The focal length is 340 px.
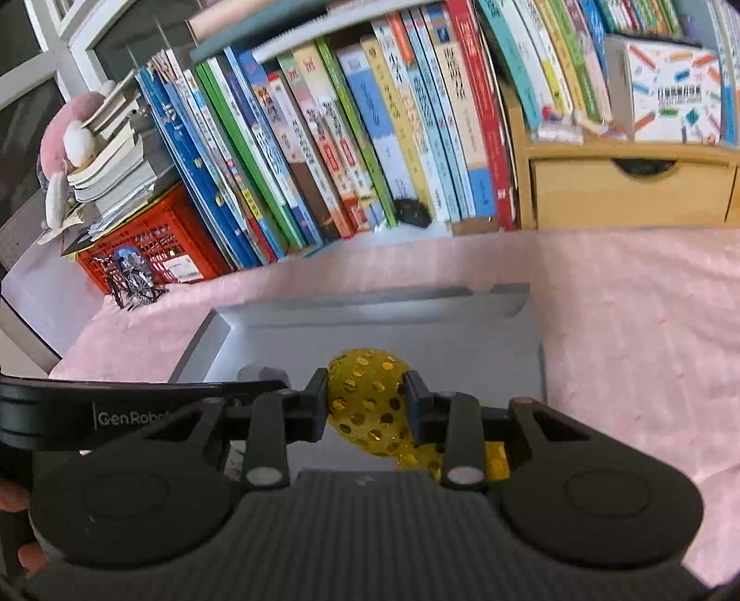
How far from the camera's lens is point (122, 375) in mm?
356

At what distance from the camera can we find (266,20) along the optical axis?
0.762 ft

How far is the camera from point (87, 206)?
14.03 inches

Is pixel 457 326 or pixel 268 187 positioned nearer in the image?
pixel 457 326

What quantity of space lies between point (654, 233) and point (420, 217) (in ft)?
0.83

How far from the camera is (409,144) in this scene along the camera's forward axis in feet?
1.08

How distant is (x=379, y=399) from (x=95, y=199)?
47.9 centimetres

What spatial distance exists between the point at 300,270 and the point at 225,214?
0.381 feet

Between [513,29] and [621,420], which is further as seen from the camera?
[513,29]

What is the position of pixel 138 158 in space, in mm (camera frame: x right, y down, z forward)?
(-257, -153, 301)

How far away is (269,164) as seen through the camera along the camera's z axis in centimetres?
35.3

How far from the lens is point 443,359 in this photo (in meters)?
0.24

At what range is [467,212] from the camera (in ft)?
1.18

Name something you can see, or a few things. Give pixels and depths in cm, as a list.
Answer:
- gold sequin pouch (370, 397): 12.5 cm

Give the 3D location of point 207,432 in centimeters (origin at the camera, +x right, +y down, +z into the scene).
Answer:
(-3.7, 3.2, 6.9)

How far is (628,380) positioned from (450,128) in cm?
26.6

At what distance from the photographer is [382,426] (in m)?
0.12

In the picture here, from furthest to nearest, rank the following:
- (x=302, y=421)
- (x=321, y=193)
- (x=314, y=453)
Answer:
(x=321, y=193)
(x=314, y=453)
(x=302, y=421)
